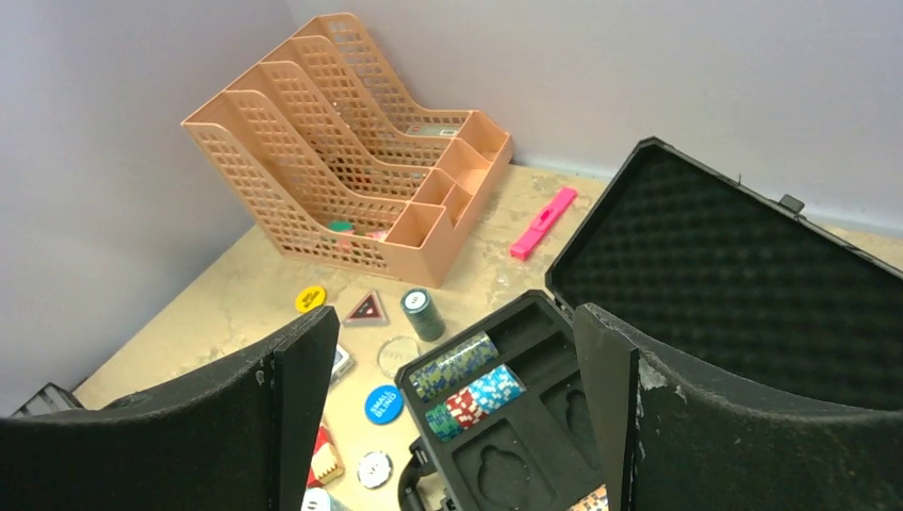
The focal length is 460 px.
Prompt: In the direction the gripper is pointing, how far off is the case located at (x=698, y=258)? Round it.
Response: 21 cm forward.

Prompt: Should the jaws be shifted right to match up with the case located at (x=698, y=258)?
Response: Yes.

